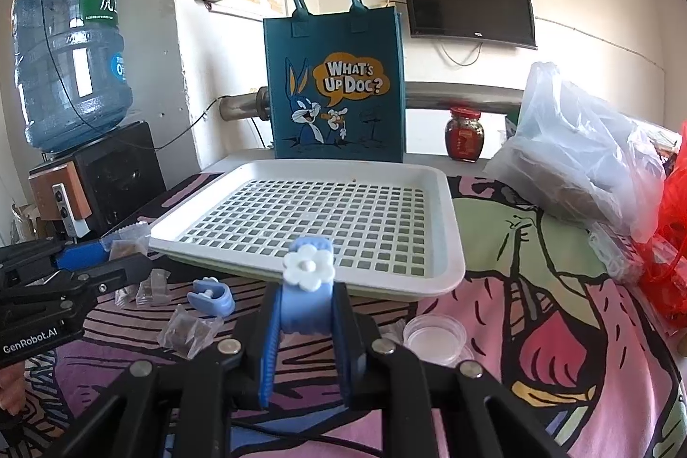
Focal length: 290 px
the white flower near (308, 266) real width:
2.0 centimeters
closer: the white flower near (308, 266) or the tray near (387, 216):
The white flower
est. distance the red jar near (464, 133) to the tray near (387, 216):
30.7 centimeters
